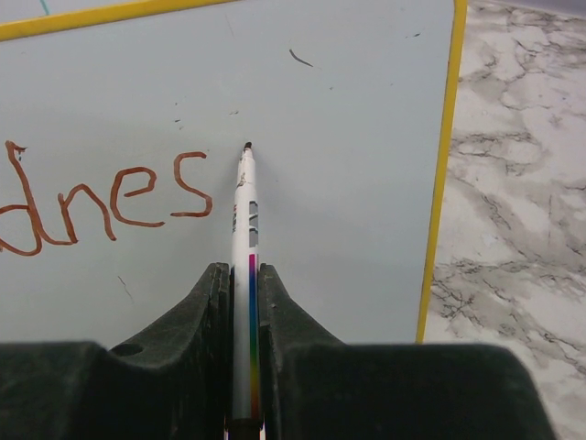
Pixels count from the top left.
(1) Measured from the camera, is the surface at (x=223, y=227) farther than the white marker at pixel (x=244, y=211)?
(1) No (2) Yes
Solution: 2
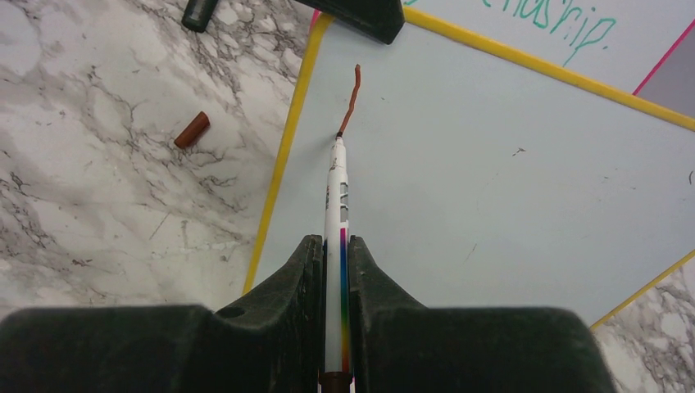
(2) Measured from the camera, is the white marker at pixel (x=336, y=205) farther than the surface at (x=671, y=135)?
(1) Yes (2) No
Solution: 2
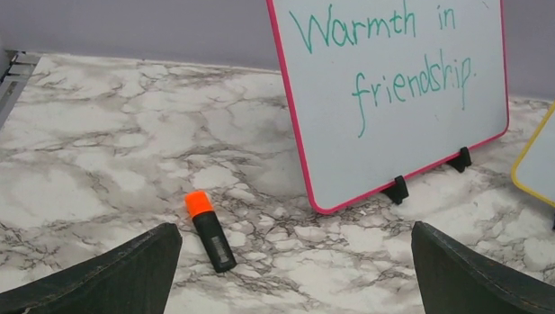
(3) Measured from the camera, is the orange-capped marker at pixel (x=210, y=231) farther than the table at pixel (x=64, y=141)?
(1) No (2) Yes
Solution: 1
